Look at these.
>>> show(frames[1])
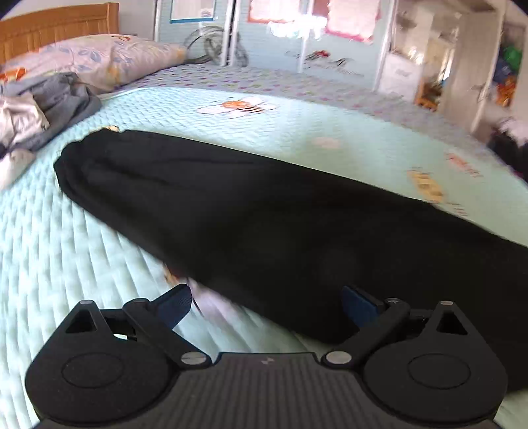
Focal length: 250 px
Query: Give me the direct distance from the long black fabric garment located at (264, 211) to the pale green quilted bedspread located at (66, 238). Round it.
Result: 21 centimeters
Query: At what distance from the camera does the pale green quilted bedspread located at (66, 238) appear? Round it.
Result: 19 centimeters
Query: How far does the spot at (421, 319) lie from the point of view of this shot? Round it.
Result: 8 centimeters
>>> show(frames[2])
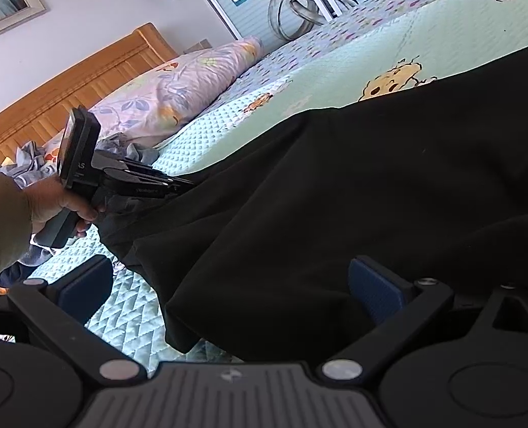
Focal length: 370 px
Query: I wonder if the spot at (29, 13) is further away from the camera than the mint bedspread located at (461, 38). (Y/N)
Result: Y
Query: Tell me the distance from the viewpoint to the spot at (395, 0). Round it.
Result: 88 centimeters
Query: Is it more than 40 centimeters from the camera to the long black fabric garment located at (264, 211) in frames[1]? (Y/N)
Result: N
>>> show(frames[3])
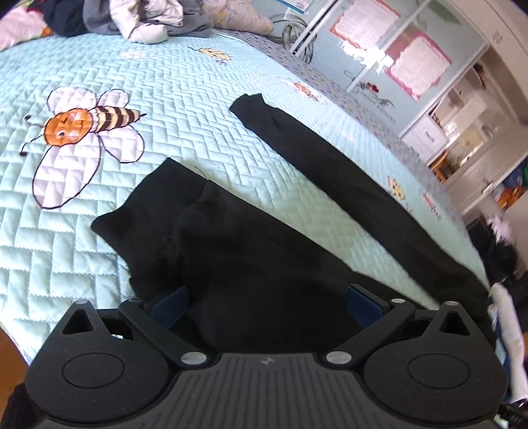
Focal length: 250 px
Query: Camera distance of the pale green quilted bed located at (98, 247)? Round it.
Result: 14 centimeters
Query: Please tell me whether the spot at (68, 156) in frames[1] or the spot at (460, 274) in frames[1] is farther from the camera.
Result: The spot at (68, 156) in frames[1]
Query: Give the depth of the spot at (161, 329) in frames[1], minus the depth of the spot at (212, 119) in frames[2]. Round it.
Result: -83 centimeters
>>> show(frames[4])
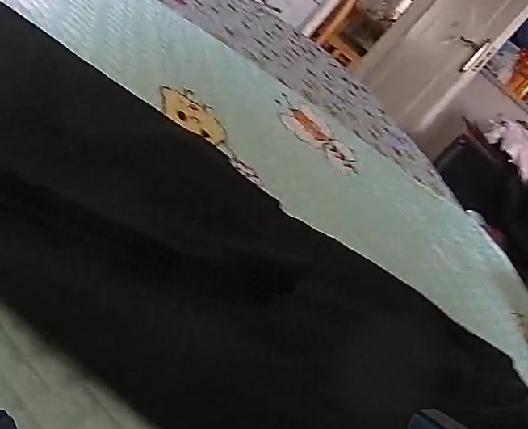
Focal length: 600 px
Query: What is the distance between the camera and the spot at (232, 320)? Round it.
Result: 29 centimeters
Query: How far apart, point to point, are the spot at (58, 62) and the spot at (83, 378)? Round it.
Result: 20 centimeters
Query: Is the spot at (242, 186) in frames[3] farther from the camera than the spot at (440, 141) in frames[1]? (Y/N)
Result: N
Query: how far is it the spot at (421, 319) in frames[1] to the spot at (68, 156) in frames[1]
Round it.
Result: 40 centimeters
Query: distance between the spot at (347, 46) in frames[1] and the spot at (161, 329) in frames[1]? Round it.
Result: 234 centimeters
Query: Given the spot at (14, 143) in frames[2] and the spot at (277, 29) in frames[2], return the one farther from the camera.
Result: The spot at (277, 29) in frames[2]
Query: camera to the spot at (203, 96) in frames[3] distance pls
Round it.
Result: 33 centimeters
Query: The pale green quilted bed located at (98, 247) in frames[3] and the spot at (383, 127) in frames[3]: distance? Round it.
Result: 150 centimeters
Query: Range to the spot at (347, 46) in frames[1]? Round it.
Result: 162 centimeters
